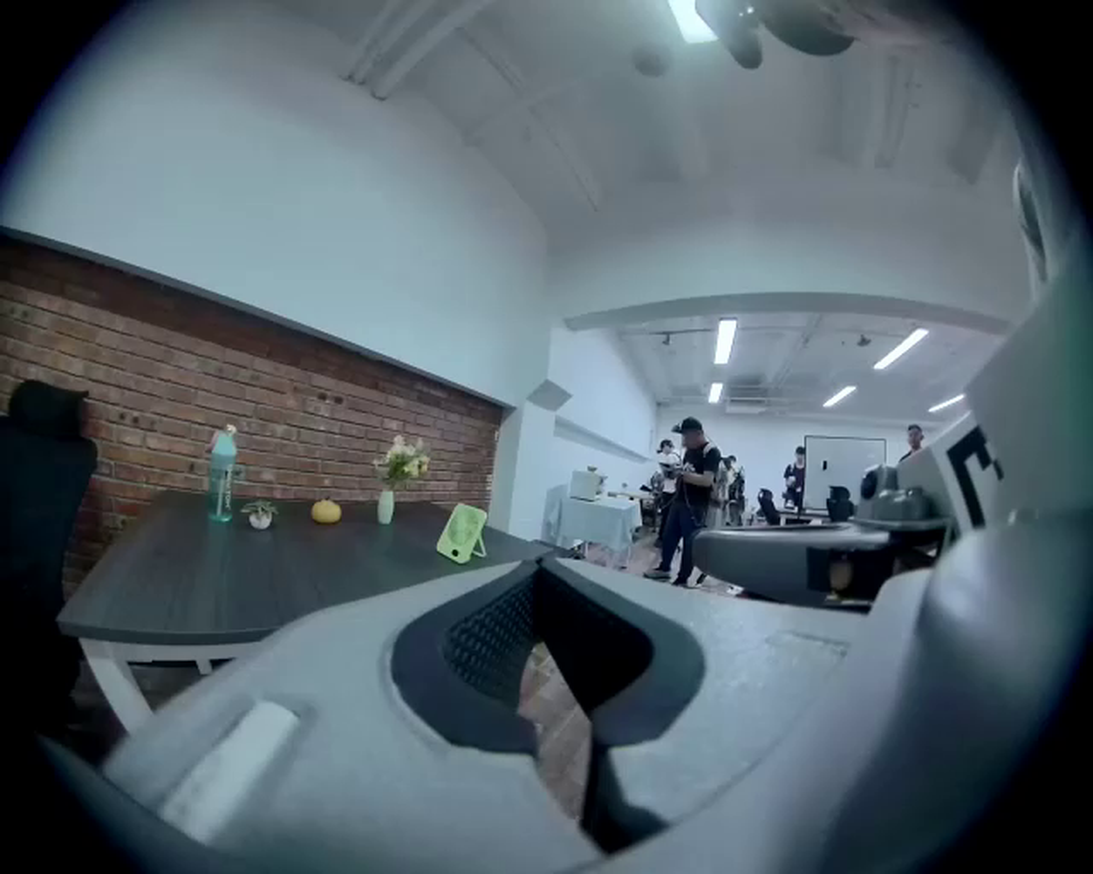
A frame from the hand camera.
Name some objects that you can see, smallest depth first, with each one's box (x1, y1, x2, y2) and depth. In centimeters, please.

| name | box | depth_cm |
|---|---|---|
| small orange pumpkin | [311, 498, 342, 524] | 69.3 |
| flower vase | [377, 488, 395, 524] | 86.0 |
| black office chair | [758, 488, 780, 526] | 273.2 |

